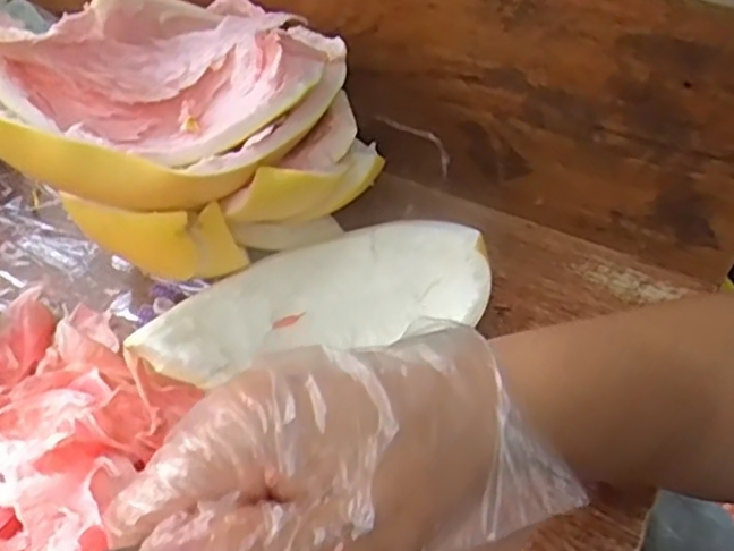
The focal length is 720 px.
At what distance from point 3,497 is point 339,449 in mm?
167

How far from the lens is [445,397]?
203 millimetres

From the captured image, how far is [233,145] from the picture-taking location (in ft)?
1.002

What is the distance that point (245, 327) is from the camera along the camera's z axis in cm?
34.9

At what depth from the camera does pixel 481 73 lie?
352 millimetres

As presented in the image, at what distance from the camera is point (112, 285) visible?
390mm

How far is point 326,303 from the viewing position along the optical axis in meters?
0.363

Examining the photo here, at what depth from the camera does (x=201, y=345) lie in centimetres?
32.8

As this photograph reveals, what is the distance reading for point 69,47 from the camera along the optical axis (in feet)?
1.054

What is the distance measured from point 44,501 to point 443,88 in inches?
10.31

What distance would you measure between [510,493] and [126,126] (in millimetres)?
244

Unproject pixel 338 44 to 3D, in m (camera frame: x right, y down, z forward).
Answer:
(-0.014, -0.111, 0.349)

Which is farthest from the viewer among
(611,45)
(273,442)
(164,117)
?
(164,117)

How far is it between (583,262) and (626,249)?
2.4cm

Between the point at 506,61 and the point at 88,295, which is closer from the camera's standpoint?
the point at 506,61

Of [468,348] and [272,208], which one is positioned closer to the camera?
[468,348]

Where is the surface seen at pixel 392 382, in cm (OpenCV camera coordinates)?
(0.7, 2.9, 19.9)

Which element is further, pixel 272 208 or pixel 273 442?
pixel 272 208

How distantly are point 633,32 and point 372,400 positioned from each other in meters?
0.204

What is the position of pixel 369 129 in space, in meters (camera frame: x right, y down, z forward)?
(0.002, -0.079, 0.394)

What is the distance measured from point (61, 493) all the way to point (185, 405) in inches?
2.68

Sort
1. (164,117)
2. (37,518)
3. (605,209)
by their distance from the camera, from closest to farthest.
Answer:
(37,518) < (164,117) < (605,209)

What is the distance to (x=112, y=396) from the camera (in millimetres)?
316
